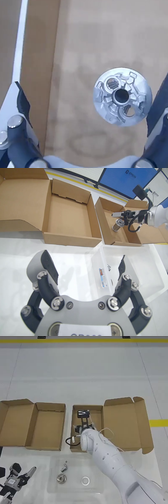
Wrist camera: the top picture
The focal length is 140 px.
[request] How far does the silver flanged hub at (121, 99) lie from the point of view of this shot? Answer in centimetres.
[reply] 10.3cm
[request] Looking at the silver flanged hub at (121, 99), how wide is it? Answer in centimetres.
[reply] 4.3cm
